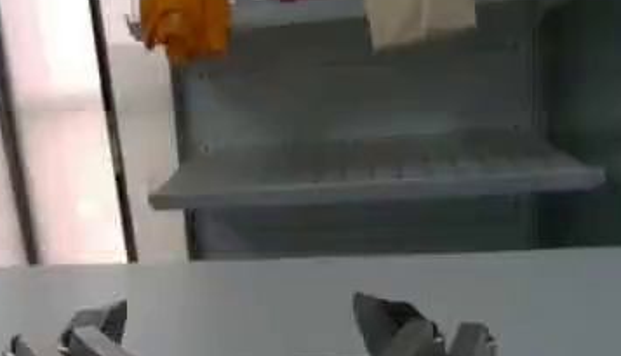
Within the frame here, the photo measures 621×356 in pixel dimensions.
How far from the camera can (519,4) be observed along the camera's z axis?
1.434 meters

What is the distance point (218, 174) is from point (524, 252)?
0.825m

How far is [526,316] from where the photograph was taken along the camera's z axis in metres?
0.508

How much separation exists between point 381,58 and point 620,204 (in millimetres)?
626

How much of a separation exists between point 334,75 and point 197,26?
0.476m

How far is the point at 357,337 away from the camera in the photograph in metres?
0.486

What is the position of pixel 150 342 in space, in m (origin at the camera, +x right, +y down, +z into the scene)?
(-0.141, 0.146, 0.491)

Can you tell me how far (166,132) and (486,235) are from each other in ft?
2.953

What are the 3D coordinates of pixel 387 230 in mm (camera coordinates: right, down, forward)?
(195, 138, 1560)

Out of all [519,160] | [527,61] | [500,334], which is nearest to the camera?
[500,334]

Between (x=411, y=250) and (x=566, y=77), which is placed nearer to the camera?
(x=566, y=77)

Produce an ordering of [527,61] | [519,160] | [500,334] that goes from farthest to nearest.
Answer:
1. [527,61]
2. [519,160]
3. [500,334]

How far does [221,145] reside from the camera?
156.7 cm

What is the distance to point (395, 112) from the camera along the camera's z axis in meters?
1.520

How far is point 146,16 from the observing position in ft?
3.723

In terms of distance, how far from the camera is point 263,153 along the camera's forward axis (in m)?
1.476

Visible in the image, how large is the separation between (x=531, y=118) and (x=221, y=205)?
2.653ft

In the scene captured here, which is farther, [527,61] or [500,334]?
[527,61]

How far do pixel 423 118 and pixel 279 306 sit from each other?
1.060 metres

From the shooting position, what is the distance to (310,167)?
51.99 inches

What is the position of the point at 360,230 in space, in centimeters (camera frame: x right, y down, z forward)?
(12.8, 13.9, 156.5)

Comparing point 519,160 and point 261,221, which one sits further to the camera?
point 261,221

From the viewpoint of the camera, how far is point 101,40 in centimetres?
105.1
